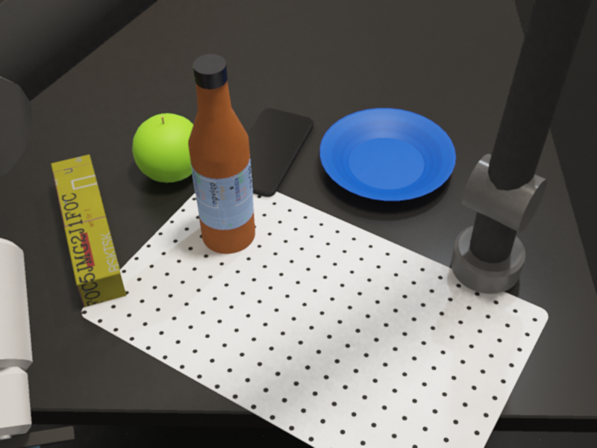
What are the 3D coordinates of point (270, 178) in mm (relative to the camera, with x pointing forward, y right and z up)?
(946, -33, 53)

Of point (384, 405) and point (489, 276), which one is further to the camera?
point (489, 276)

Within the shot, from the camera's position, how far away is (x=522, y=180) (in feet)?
2.43

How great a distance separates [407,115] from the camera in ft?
3.29

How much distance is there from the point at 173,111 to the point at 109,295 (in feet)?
1.00

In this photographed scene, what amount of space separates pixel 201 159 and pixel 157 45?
418mm

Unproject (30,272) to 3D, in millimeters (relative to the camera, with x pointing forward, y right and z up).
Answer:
(866, -288, -52)

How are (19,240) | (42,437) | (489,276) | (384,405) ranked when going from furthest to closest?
(19,240) → (489,276) → (384,405) → (42,437)

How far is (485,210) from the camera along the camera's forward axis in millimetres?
768

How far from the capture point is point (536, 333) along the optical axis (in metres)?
0.81

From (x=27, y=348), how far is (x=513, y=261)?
0.58m

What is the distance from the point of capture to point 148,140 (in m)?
0.91

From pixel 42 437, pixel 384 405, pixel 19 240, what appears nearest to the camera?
pixel 42 437

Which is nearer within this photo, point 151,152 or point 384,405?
point 384,405

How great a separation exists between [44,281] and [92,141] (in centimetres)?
22.1

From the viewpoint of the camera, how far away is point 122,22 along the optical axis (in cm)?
39.1

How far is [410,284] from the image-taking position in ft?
2.79

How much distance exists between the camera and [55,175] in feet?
2.98

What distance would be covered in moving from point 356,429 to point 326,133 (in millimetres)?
383

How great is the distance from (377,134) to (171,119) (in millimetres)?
256

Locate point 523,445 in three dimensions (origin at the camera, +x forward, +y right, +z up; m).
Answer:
(1.385, 0.386, -0.379)

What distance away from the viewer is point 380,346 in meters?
0.80
